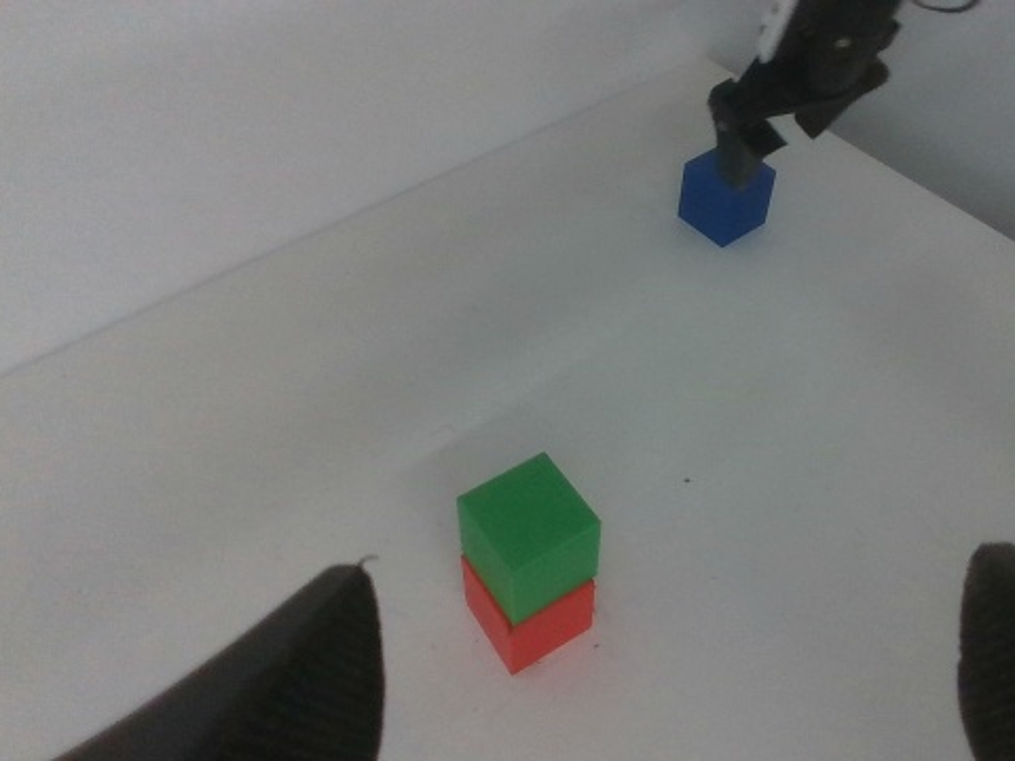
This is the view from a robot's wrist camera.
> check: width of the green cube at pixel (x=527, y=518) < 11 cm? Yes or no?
Yes
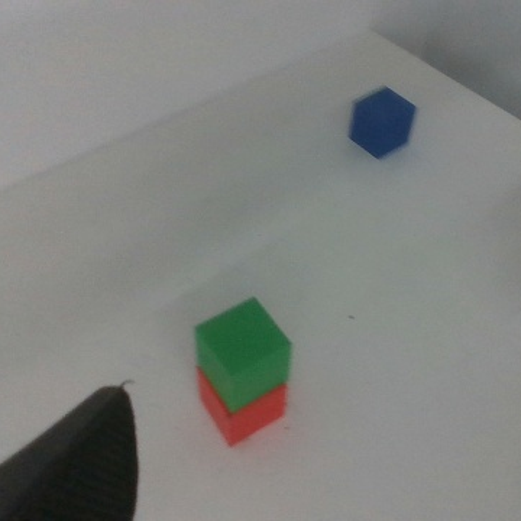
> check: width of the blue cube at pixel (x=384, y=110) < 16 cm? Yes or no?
Yes
